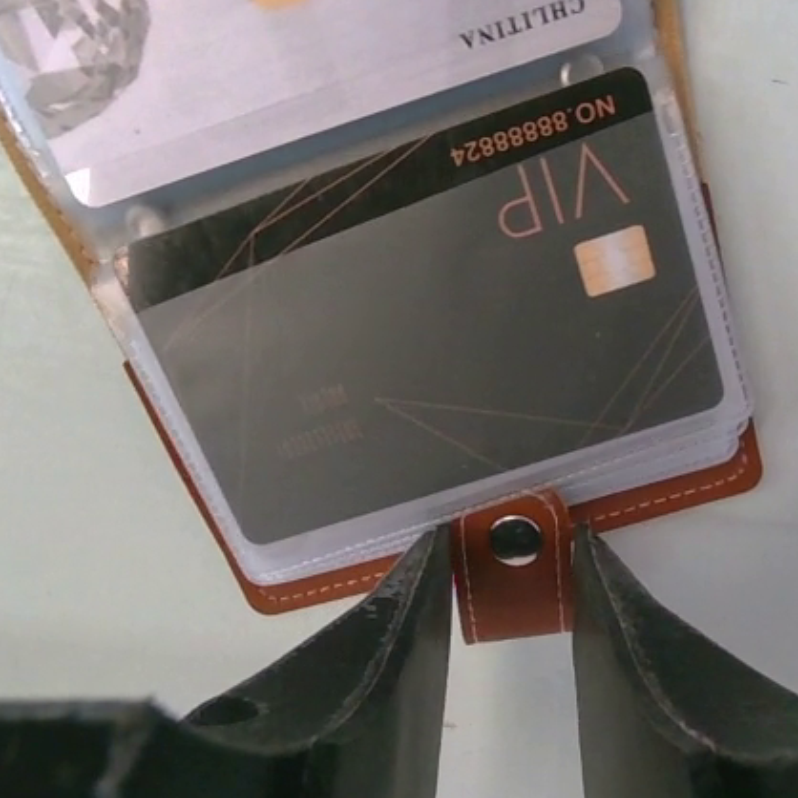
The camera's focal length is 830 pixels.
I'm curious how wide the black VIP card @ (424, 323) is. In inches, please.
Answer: 2.1 inches.
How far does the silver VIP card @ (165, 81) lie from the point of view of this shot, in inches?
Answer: 4.6 inches.
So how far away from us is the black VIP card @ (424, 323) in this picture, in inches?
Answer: 5.1 inches.
